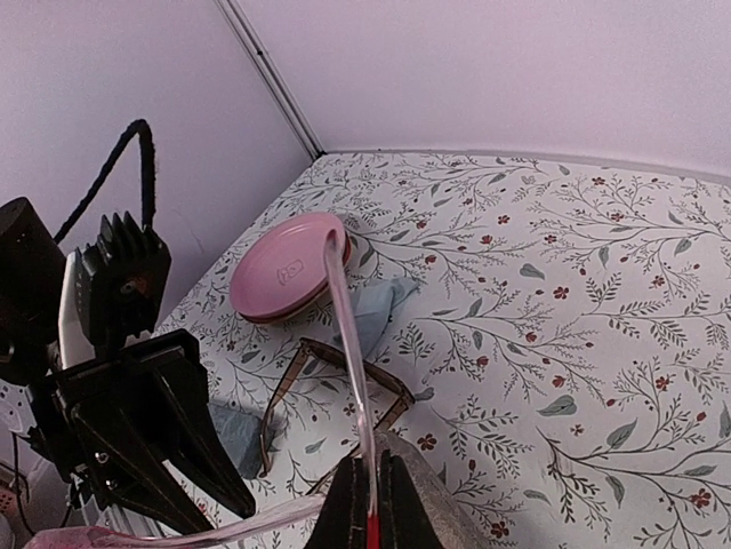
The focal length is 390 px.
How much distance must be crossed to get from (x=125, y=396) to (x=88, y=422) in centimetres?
2.8

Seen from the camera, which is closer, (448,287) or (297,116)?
(448,287)

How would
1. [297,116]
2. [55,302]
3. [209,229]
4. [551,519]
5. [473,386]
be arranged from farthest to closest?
1. [297,116]
2. [209,229]
3. [473,386]
4. [551,519]
5. [55,302]

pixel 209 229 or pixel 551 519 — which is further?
pixel 209 229

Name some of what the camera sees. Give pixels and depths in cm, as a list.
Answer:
- plate [288, 269]: 57.1 cm
- cloth [371, 310]: 44.2 cm

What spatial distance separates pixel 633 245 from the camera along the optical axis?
14.14 inches

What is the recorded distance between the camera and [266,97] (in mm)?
811

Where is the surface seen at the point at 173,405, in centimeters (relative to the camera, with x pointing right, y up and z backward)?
(-9.0, -6.2, -15.9)

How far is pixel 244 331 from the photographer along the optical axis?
54.5cm

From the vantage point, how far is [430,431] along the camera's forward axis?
33.1 cm

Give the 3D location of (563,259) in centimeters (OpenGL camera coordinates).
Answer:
(21.6, 1.4, -39.3)

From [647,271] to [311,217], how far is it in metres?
0.47

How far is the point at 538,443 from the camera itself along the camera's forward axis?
11.00 inches

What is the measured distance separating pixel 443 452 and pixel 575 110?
0.47m

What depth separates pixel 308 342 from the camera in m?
0.41

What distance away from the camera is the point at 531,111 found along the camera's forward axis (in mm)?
511

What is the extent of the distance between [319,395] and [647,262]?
0.38 m

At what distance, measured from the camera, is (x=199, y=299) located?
0.67m
